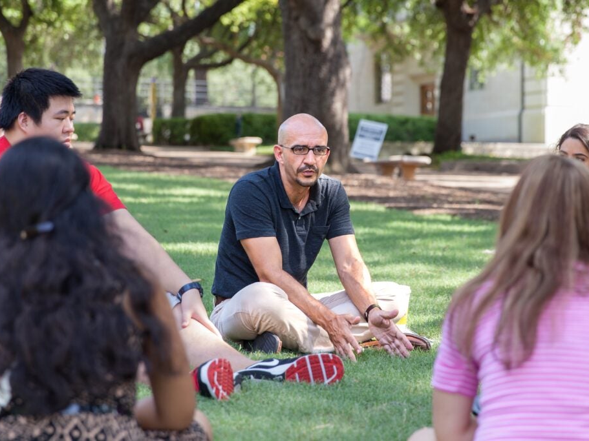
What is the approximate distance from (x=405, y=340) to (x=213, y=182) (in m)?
11.3

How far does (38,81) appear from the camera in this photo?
4.34 m

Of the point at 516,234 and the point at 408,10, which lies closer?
the point at 516,234

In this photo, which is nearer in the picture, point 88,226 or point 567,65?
point 88,226

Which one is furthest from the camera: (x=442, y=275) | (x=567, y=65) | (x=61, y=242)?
(x=567, y=65)

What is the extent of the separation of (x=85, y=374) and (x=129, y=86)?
73.3ft

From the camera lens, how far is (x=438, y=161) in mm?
24026

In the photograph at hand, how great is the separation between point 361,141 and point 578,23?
8427 mm

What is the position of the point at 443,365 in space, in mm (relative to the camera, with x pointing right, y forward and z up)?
(404, 2428, -394)

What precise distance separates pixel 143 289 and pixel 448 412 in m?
0.93

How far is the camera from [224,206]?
1257 centimetres

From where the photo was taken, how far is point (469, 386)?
7.99 feet

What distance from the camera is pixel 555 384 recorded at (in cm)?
223

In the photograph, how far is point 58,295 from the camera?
2070 mm

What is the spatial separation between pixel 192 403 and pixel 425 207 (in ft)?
37.1

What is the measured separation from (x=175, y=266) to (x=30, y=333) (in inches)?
80.9

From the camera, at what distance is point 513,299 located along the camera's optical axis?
2217mm

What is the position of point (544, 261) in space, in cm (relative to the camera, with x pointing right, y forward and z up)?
(62, 221, -10)

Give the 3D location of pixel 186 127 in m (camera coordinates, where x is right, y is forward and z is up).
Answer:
(-4.39, 36.42, 3.79)

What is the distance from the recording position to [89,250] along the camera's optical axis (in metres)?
2.08

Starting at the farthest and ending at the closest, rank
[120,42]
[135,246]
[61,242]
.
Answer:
[120,42] → [135,246] → [61,242]

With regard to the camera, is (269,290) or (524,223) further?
(269,290)

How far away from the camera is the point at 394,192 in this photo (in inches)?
606
